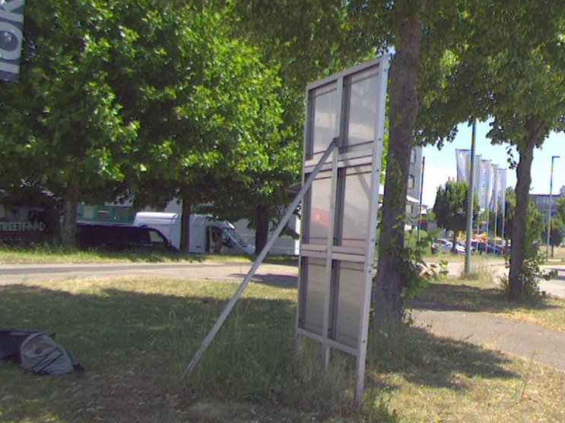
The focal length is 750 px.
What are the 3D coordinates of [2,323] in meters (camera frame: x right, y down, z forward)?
(-2.87, 1.13, 8.23)

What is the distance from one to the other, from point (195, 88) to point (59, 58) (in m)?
3.10

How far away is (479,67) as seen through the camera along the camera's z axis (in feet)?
44.5

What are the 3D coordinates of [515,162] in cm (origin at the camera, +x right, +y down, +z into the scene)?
(468, -95, 1471)

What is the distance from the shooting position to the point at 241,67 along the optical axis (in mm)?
18846

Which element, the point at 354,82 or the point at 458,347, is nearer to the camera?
the point at 354,82

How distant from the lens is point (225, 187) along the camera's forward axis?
72.7ft

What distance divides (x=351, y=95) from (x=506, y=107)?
8.46 meters

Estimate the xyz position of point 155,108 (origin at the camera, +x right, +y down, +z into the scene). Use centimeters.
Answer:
(-328, -260, 2046)

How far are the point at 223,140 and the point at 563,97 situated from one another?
899cm

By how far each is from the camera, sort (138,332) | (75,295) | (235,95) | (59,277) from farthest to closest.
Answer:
(235,95)
(59,277)
(75,295)
(138,332)

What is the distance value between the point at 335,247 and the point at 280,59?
4.96 metres

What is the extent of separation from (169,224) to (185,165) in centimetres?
1593

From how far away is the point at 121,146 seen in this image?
56.8 ft

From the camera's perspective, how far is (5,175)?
65.4ft

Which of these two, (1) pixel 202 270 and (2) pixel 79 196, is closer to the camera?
(1) pixel 202 270

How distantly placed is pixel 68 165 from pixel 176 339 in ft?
34.0

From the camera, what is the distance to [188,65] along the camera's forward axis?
18.8 meters

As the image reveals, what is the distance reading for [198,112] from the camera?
18294 mm

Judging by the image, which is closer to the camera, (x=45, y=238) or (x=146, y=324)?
(x=146, y=324)

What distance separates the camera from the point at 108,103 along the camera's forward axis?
54.3 ft

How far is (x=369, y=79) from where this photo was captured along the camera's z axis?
18.7 ft

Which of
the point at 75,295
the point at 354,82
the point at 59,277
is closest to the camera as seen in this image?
the point at 354,82
